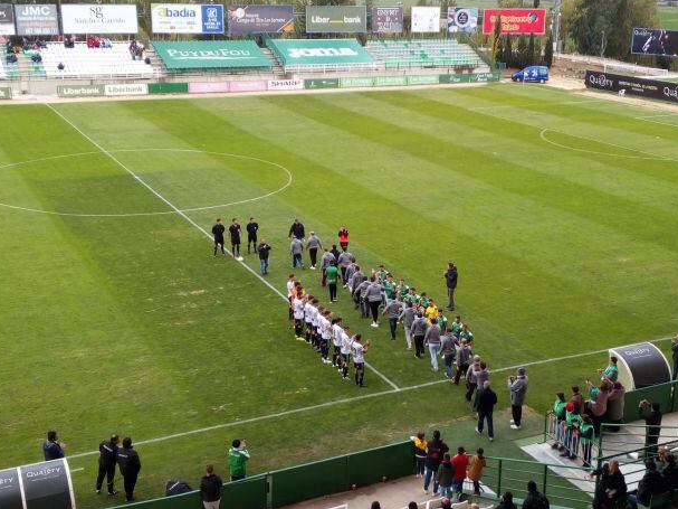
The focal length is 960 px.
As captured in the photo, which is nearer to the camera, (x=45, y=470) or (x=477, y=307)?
(x=45, y=470)

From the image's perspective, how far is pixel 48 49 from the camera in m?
77.6

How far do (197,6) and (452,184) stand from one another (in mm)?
46191

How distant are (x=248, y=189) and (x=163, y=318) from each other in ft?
48.4

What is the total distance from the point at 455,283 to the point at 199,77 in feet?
176

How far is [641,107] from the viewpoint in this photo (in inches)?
2565

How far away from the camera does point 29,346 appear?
2511 centimetres

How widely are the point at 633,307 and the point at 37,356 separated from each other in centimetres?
1650

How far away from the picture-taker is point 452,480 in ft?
54.8

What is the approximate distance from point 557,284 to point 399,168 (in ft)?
56.6

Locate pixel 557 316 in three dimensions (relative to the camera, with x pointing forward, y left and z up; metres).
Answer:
(26.89, -6.24, -1.75)

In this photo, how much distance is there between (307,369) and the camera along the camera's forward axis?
23704 mm

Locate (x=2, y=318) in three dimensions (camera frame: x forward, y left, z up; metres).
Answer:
(27.02, 9.26, -1.77)

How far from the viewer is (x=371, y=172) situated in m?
44.4

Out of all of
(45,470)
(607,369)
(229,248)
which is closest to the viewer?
(45,470)

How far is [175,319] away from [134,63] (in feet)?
182

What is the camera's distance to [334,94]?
7122 centimetres

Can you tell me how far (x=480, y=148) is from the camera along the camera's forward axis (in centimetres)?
5010

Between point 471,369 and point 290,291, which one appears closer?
point 471,369

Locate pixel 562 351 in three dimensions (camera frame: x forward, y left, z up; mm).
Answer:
(24536, -5813, -2528)

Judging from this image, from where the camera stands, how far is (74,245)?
110 ft

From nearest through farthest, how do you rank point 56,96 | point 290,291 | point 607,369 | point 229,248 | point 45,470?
point 45,470 → point 607,369 → point 290,291 → point 229,248 → point 56,96

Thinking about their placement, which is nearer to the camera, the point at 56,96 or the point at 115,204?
the point at 115,204
